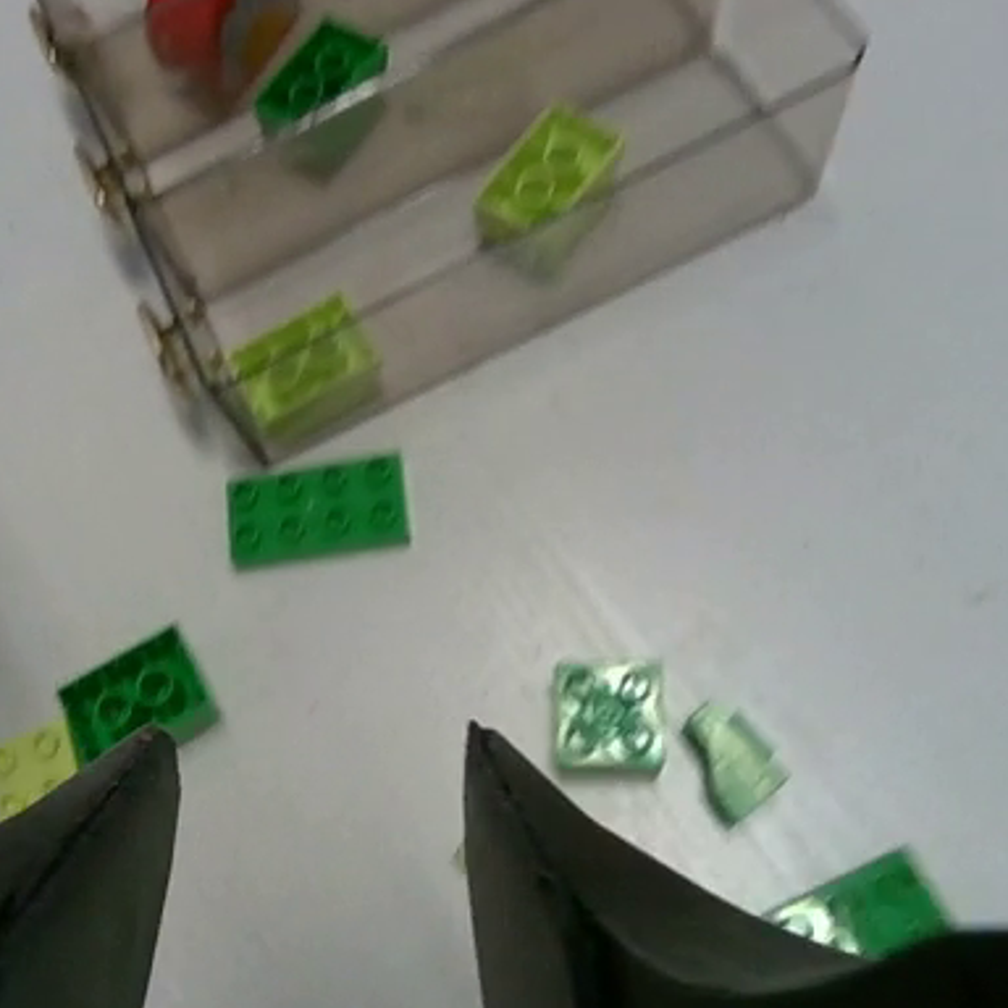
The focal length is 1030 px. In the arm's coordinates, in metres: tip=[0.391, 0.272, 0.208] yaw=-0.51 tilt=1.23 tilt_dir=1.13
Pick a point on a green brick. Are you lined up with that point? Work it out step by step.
Green brick: pixel (329, 510)
Where the gripper would land if lowered straight down: (454, 884)
Offset right in the picture ≈ -0.038 m
Offset up in the picture ≈ 0.124 m
Picture right, in the arm's axes = (cos(yaw), sin(yaw)) = (cos(-0.51), sin(-0.51)) = (0.873, -0.488)
Picture up, in the arm's axes = (-sin(yaw), cos(yaw)) = (0.488, 0.873)
Move = offset right × picture right + offset up × picture up = -0.038 × (0.873, -0.488) + 0.124 × (0.488, 0.873) = (0.027, 0.127) m
New position = tip + move = (0.391, 0.272) + (0.027, 0.127) = (0.418, 0.399) m
Length of the move = √(0.027² + 0.127²) = 0.130 m
Lined up (within 0.02 m)? 0.130 ≥ 0.02, so no
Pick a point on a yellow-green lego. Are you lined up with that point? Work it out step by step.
Yellow-green lego: pixel (305, 374)
Where the gripper would land if lowered straight down: (454, 884)
Offset right in the picture ≈ -0.039 m
Offset up in the picture ≈ 0.157 m
Picture right, in the arm's axes = (cos(yaw), sin(yaw)) = (cos(-0.51), sin(-0.51)) = (0.873, -0.488)
Picture up, in the arm's axes = (-sin(yaw), cos(yaw)) = (0.488, 0.873)
Move = offset right × picture right + offset up × picture up = -0.039 × (0.873, -0.488) + 0.157 × (0.488, 0.873) = (0.043, 0.156) m
New position = tip + move = (0.391, 0.272) + (0.043, 0.156) = (0.434, 0.428) m
Length of the move = √(0.043² + 0.156²) = 0.162 m
Lined up (within 0.02 m)? 0.162 ≥ 0.02, so no
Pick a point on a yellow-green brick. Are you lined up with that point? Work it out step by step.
Yellow-green brick: pixel (552, 177)
Where the gripper would land if lowered straight down: (454, 884)
Offset right in the picture ≈ 0.044 m
Offset up in the picture ≈ 0.238 m
Picture right, in the arm's axes = (cos(yaw), sin(yaw)) = (cos(-0.51), sin(-0.51)) = (0.873, -0.488)
Picture up, in the arm's axes = (-sin(yaw), cos(yaw)) = (0.488, 0.873)
Move = offset right × picture right + offset up × picture up = 0.044 × (0.873, -0.488) + 0.238 × (0.488, 0.873) = (0.155, 0.186) m
New position = tip + move = (0.391, 0.272) + (0.155, 0.186) = (0.546, 0.458) m
Length of the move = √(0.155² + 0.186²) = 0.242 m
Lined up (within 0.02 m)? 0.242 ≥ 0.02, so no
